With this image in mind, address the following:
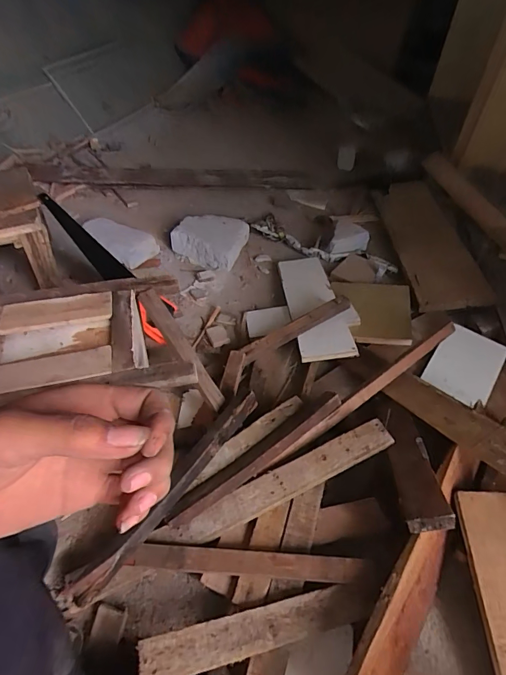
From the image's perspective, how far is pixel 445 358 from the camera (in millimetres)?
897

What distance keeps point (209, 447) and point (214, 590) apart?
0.20 meters

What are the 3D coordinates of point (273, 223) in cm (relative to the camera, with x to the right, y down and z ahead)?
(6.3, -36.0, 129.1)

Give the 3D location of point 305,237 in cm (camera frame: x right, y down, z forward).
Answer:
(17.9, -34.1, 139.6)

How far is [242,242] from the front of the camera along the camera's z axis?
1.19 metres

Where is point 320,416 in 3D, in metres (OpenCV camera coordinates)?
(0.122, 0.143, 0.736)

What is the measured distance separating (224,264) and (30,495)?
0.95 m

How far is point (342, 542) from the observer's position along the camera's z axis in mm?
662

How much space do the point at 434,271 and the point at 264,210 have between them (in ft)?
2.09

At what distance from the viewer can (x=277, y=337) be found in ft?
2.94

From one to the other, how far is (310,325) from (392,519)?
415 millimetres

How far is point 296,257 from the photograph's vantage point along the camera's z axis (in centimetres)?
119.9

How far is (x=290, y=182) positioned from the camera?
153.9 centimetres

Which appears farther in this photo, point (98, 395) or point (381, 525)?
point (381, 525)

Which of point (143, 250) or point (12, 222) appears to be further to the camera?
point (143, 250)

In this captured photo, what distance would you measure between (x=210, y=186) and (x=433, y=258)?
0.84 metres

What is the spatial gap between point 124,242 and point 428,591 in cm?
104.2

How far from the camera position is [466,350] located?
2.973 feet

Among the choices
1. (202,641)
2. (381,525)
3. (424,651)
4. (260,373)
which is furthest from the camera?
(260,373)

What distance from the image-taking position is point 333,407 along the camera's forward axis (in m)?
0.75

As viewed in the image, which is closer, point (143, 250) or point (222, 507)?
point (222, 507)

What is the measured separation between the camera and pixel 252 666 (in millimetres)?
522

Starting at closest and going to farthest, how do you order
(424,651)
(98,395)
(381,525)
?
(98,395) < (424,651) < (381,525)
